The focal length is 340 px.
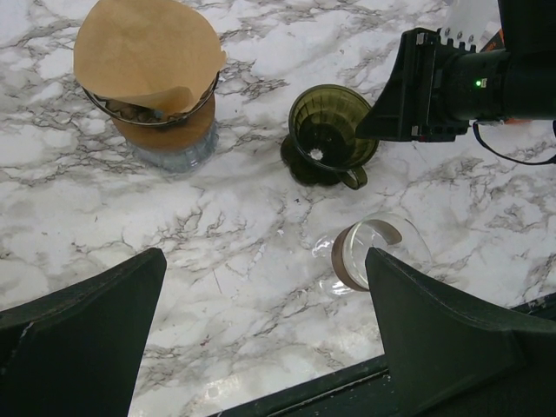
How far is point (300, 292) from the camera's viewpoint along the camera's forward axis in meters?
0.41

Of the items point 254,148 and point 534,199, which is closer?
point 254,148

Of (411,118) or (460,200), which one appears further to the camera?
(460,200)

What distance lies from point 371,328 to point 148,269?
0.35 metres

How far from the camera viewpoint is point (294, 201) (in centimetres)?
43.9

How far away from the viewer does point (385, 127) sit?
356 mm

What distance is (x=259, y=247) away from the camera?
41.8cm

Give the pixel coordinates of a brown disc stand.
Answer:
(165, 130)

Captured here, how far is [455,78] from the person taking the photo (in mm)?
289

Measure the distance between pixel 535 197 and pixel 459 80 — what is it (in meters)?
0.33

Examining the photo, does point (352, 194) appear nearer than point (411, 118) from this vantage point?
No

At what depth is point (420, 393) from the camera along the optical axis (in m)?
0.09

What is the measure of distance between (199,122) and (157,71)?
0.07 m

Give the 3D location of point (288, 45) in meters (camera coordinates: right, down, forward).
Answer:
(0.012, -0.243, 0.493)

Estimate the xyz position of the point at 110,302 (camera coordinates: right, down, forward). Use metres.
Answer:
(-0.051, 0.027, 0.101)

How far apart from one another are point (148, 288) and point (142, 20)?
0.25 metres

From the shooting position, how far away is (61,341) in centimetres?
7.8

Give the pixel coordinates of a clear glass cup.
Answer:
(361, 247)

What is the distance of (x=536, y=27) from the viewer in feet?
0.71
